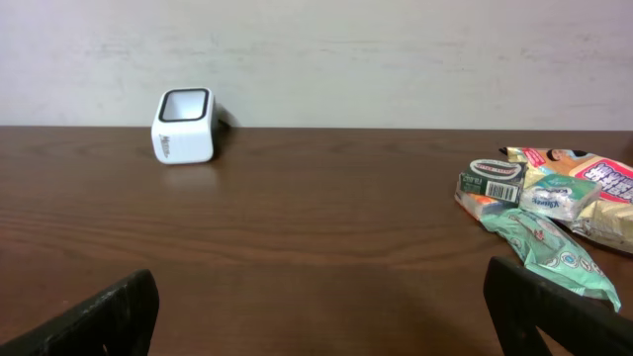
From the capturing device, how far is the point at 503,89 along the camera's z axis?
551 mm

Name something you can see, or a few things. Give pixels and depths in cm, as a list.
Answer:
- barcode label (508,193): 35.8 cm

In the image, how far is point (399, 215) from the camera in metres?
0.387

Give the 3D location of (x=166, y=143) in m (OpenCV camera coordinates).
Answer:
(-0.214, -0.048, 0.467)

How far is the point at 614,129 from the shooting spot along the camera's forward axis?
583mm

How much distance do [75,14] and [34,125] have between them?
260 mm

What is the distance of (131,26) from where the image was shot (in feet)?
1.711

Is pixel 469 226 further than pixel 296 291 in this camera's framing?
Yes

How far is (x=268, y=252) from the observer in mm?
336

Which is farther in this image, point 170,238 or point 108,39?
point 108,39

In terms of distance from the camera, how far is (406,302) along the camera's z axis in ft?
0.927

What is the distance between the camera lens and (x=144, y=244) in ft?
1.144

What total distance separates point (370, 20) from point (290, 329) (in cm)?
45.3

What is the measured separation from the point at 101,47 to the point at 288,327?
1.838ft

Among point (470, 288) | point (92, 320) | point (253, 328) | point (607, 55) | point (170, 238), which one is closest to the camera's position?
point (92, 320)

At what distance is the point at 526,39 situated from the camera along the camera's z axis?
50.8cm

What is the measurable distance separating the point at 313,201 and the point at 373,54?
276mm

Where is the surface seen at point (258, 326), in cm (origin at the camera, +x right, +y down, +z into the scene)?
(-4.5, 12.4, 26.4)
